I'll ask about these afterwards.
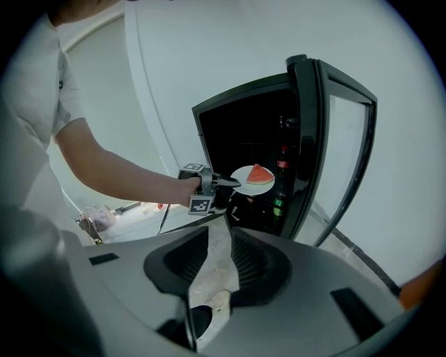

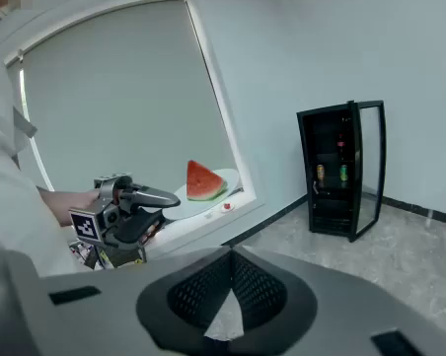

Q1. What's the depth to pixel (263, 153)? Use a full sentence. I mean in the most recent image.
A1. The camera sees pixel (263, 153) at a depth of 1336 mm.

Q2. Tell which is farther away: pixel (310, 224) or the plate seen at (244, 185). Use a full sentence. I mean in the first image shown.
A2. Comparing how far pixel (310, 224) and the plate seen at (244, 185) are from the camera, the farther is pixel (310, 224).

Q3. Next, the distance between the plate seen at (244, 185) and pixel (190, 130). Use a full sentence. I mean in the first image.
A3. As the crow flies, the plate seen at (244, 185) to pixel (190, 130) is 614 mm.

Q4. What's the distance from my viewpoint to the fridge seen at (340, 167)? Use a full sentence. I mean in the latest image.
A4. The scene depth at the fridge seen at (340, 167) is 988 mm.

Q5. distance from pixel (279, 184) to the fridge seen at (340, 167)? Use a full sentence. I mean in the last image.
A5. Going straight from pixel (279, 184) to the fridge seen at (340, 167) covers 616 mm.

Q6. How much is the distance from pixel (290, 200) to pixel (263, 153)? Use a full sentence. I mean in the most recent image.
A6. The vector from pixel (290, 200) to pixel (263, 153) has a length of 662 mm.

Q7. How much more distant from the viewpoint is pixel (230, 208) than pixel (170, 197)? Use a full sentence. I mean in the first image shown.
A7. Relative to the camera, pixel (230, 208) is deeper than pixel (170, 197) by 380 mm.

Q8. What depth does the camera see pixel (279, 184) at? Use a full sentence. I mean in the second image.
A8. Pixel (279, 184) sits 1464 mm from the camera.

